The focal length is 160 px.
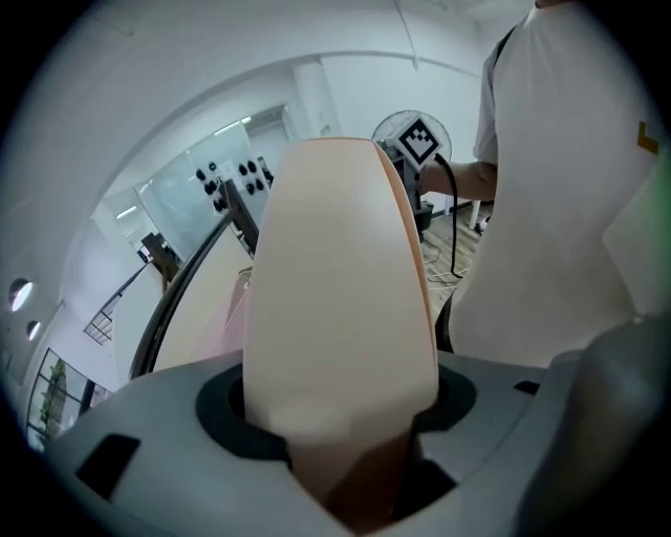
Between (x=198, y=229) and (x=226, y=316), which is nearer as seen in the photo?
(x=226, y=316)

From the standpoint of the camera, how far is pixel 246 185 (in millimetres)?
2819

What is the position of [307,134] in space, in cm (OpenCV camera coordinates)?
(-57.6, -252.7, 248.1)

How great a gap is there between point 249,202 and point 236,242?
260.0 centimetres

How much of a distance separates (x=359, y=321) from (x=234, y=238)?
1.279m

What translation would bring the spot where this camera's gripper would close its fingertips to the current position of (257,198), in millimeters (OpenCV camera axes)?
(-1747, -1524, 2942)

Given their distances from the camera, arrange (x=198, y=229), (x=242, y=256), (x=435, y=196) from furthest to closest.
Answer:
(x=198, y=229) → (x=435, y=196) → (x=242, y=256)

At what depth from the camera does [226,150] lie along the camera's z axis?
2.291 m

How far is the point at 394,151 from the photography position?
0.211m

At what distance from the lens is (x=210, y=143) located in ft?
6.843

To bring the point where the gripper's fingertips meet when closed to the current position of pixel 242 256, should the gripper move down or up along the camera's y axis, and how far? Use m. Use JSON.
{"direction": "up", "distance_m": 0.130}

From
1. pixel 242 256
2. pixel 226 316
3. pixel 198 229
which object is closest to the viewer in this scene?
pixel 226 316

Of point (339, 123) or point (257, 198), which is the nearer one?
point (339, 123)

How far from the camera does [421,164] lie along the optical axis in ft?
0.669

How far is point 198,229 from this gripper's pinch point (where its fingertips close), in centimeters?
440.4

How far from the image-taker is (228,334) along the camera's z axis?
23.76 inches

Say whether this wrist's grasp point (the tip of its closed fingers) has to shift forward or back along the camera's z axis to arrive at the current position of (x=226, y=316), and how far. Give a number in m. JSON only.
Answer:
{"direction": "forward", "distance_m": 0.567}

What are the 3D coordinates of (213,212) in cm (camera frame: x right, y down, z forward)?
(-276.0, -120.5, 287.6)

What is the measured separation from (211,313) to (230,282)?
26.8 cm

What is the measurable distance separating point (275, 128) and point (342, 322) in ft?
20.843

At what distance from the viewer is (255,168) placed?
266.9 cm

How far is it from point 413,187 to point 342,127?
5.052 ft

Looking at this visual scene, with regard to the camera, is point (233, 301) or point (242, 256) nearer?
point (233, 301)

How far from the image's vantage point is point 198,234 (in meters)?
2.990

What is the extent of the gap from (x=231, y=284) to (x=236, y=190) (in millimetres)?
1180

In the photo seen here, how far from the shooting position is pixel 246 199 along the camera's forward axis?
9.806 feet

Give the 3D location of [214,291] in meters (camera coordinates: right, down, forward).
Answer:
(-0.605, 0.120, 0.656)
